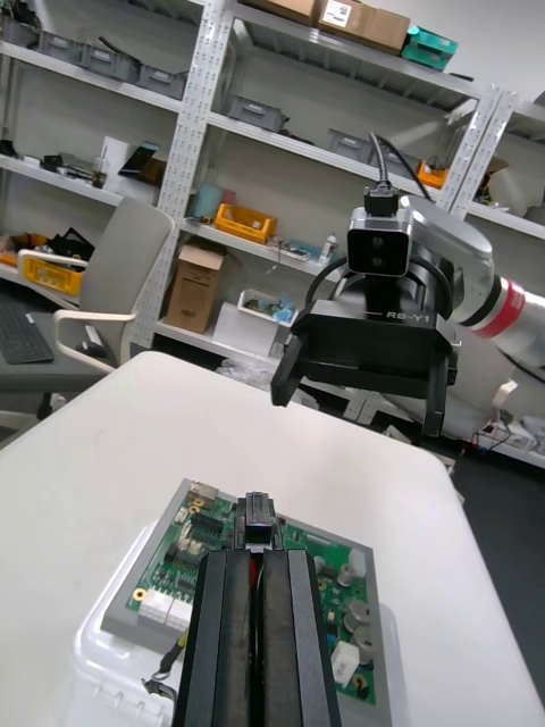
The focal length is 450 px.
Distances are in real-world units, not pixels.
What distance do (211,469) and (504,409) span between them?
302.8 centimetres

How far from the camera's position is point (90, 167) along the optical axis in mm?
2765

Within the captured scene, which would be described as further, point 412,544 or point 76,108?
point 76,108

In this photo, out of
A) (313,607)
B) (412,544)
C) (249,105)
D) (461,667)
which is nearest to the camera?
(313,607)

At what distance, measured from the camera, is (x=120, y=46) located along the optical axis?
261.9cm

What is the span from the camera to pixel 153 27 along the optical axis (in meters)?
2.57

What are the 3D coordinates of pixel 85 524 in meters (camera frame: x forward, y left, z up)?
(0.526, 0.217, -0.193)

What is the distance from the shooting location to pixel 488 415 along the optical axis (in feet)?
7.66

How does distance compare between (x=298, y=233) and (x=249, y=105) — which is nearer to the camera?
(x=249, y=105)

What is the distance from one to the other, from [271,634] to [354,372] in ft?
0.93

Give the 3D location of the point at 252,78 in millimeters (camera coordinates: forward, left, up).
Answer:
(2737, 99, 1755)

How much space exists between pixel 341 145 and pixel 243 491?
7.288 feet

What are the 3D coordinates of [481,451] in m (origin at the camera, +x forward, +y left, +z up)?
(3.008, -1.448, -0.611)

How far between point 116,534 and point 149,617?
10.44 inches

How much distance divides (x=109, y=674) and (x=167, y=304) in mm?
2685

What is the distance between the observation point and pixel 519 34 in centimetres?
241.0

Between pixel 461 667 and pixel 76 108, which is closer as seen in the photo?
pixel 461 667

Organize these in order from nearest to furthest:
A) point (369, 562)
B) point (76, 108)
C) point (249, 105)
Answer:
point (369, 562) < point (249, 105) < point (76, 108)

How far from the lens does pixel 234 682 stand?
78 millimetres

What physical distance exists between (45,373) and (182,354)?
1554mm

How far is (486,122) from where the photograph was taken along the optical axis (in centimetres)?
232.5

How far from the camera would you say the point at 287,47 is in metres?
2.52

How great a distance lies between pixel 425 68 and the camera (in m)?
2.22
